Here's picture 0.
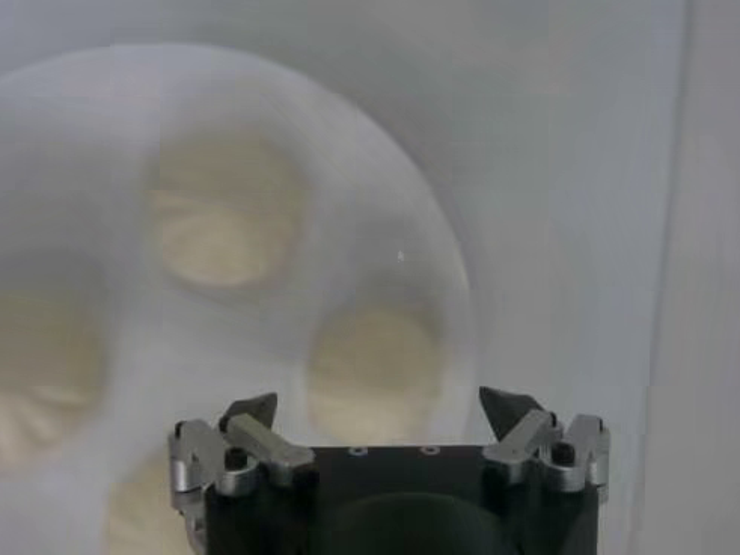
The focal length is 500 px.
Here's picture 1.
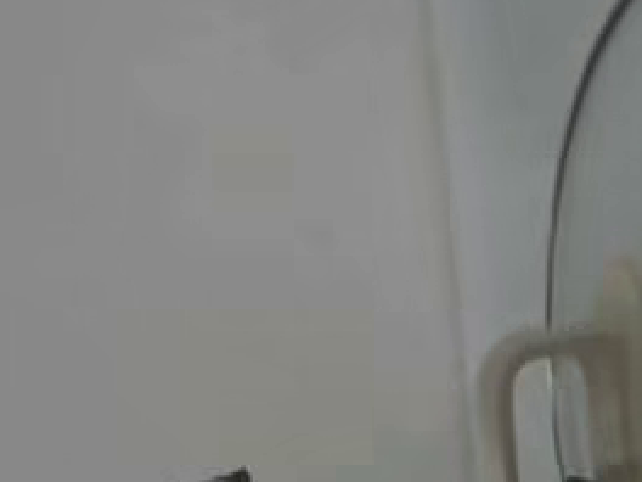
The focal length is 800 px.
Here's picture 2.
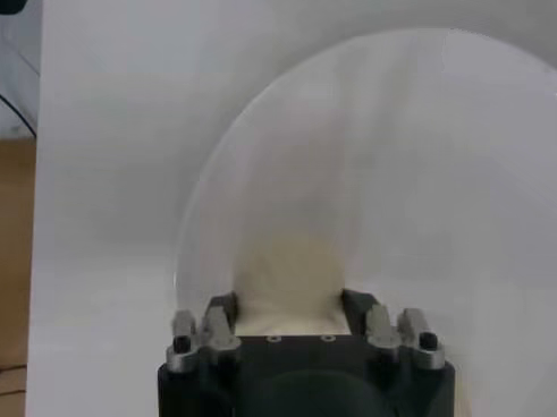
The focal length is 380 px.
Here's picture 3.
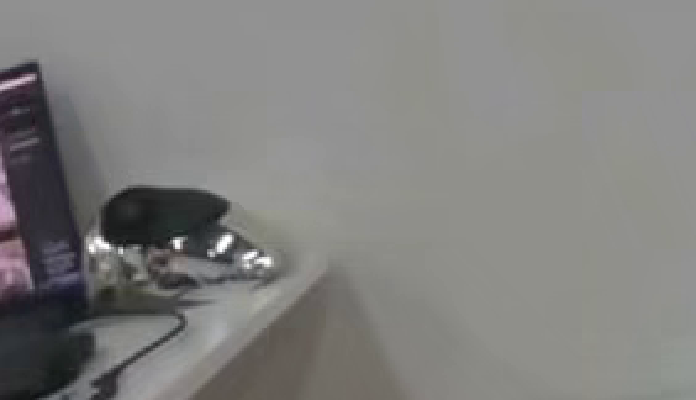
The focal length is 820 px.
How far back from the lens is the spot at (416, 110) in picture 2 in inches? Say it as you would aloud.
ten inches
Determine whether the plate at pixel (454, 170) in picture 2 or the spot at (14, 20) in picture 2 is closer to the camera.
the plate at pixel (454, 170) in picture 2
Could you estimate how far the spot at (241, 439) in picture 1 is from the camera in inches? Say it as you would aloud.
twenty-four inches
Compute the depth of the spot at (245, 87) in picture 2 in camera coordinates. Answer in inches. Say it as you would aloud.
ten inches
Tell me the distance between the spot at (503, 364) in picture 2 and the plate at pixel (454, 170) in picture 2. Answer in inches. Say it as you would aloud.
six inches
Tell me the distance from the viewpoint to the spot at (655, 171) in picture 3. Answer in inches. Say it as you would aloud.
twenty-eight inches
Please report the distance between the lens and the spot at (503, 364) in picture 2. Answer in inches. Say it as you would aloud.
eleven inches
